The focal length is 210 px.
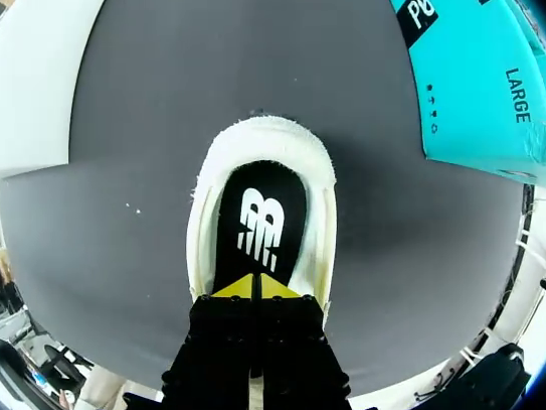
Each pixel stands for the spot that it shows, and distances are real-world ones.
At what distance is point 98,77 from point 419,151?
37.2 cm

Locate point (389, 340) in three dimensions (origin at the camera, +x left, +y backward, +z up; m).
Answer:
(-0.166, -0.219, -0.188)

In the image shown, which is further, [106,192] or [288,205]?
[106,192]

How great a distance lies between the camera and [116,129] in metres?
0.17

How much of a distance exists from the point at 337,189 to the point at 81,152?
28.0 cm

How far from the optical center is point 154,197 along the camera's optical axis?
17.8 cm

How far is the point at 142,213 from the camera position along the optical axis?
0.591 feet

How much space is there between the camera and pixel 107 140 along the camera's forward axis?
0.17 m

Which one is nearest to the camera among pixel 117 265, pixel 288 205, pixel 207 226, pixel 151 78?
pixel 207 226

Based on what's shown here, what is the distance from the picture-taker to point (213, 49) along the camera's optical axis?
0.16 metres

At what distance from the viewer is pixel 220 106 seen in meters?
0.17

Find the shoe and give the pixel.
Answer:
(261,143)

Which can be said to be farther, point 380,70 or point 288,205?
point 380,70

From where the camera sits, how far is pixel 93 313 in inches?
7.95

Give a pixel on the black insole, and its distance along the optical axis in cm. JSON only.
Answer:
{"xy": [261, 226], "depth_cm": 14.2}

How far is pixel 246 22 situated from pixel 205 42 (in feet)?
0.15

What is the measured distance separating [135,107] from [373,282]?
30.5cm

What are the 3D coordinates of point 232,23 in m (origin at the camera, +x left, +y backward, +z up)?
(0.036, -0.153, 0.180)

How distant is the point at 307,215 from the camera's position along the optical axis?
129 mm

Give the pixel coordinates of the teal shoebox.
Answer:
(478, 74)
